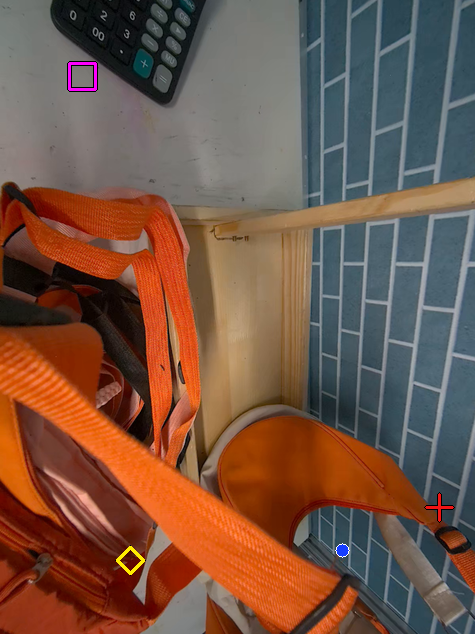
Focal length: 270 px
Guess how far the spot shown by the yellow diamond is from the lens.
Approximately 247 millimeters.
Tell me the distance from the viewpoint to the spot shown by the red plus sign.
Approximately 443 millimeters.
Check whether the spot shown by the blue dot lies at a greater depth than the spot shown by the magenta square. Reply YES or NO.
YES.
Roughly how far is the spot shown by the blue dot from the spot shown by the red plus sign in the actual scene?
Approximately 323 millimeters.
